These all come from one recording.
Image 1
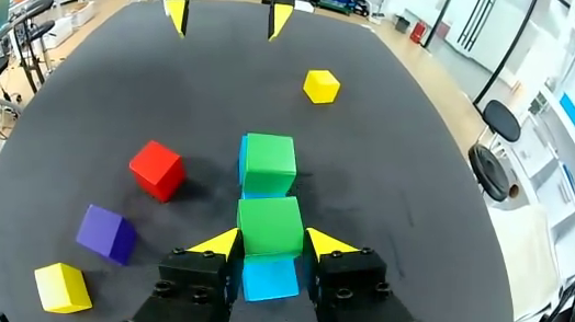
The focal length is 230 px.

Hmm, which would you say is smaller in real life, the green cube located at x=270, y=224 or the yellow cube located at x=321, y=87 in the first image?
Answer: The green cube.
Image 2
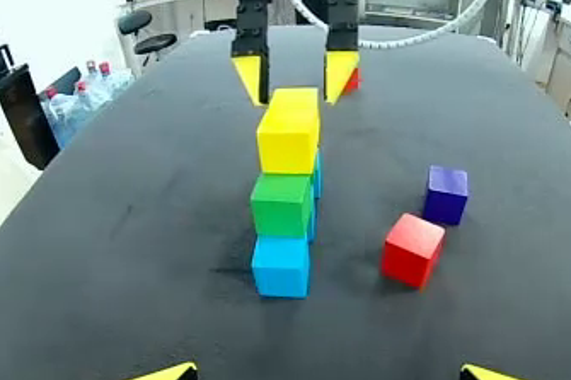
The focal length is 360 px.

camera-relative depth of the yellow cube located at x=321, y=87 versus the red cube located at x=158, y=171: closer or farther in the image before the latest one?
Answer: Farther.
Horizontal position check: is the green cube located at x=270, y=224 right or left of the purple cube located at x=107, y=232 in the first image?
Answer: Right.
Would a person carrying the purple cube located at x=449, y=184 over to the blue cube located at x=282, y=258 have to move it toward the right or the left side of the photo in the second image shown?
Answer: Left.
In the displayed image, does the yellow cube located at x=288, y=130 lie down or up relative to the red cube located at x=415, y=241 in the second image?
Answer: Up.
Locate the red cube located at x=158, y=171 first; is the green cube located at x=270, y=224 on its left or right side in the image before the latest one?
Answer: Right.
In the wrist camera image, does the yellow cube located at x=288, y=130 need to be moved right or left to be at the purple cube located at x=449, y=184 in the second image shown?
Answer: Right.
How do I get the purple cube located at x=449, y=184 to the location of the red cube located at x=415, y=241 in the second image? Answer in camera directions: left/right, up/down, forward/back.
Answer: Left by 1.4 inches, down by 1.6 inches, back by 1.4 inches.
